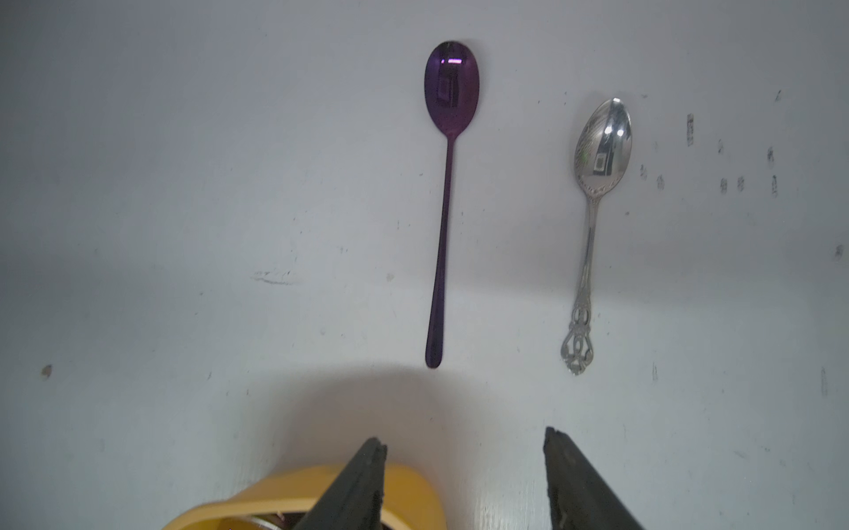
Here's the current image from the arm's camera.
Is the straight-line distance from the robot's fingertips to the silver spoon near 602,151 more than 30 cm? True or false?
False.

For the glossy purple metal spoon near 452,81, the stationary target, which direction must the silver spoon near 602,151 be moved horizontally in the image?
Left.

